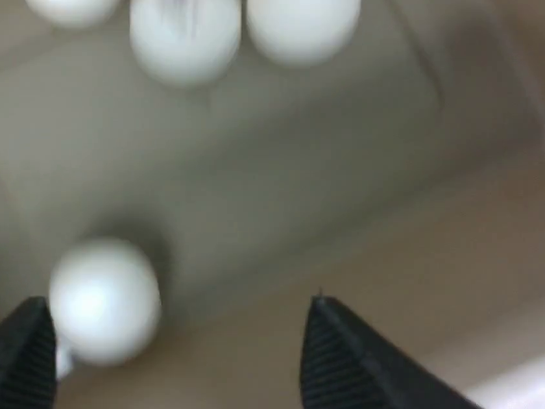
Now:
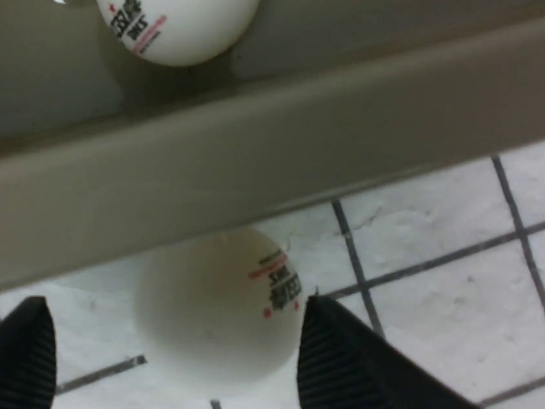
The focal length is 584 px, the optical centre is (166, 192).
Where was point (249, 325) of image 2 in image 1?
out of view
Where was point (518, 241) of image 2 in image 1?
hidden
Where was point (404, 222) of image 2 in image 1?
hidden
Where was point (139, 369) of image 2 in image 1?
out of view
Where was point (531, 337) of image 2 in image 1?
out of view
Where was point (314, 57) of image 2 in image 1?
[253, 296]
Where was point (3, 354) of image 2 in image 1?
on the gripper
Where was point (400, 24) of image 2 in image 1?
[309, 258]
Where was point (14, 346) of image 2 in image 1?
on the gripper
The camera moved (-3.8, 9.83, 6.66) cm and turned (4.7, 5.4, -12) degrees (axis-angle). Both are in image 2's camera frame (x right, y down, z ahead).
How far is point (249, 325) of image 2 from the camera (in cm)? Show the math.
In image 1: out of view, so can't triangulate
Estimated depth ≈ 11.5 cm
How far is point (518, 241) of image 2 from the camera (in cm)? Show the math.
In image 1: hidden, so can't triangulate
Estimated depth ≈ 16.5 cm
